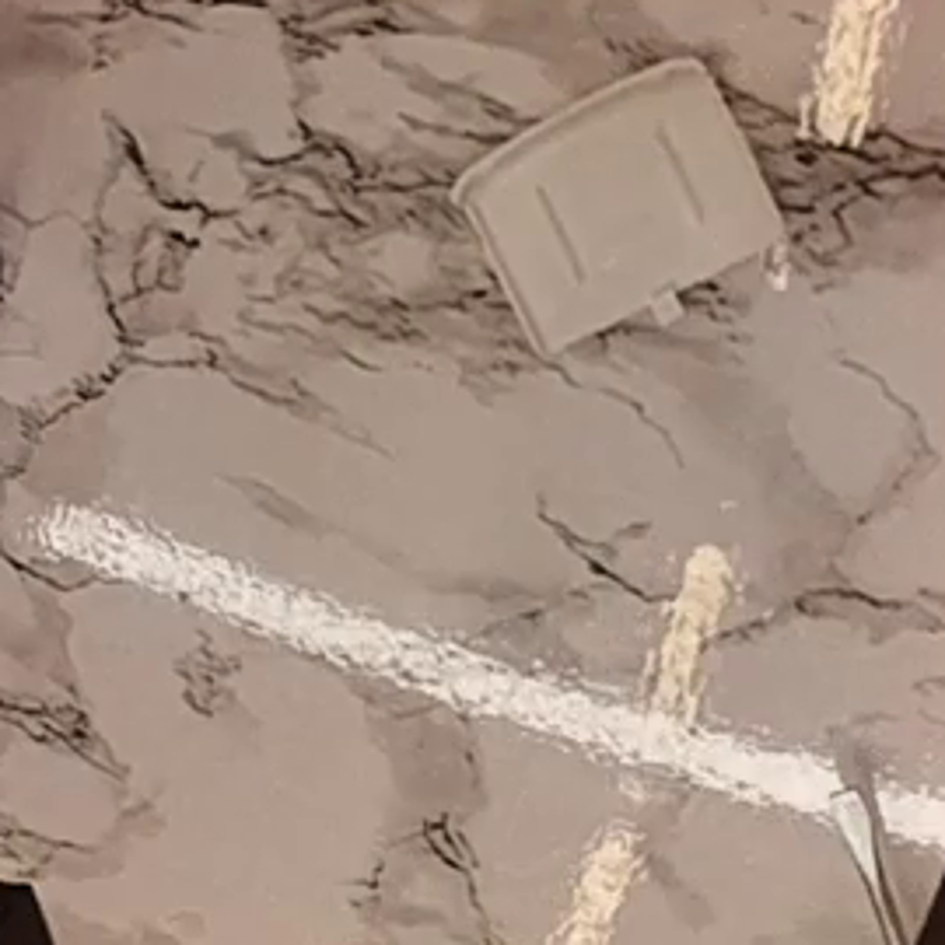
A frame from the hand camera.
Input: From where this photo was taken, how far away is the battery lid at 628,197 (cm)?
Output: 20.4 centimeters.
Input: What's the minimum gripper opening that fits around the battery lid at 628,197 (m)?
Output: I'd put it at 0.048 meters.
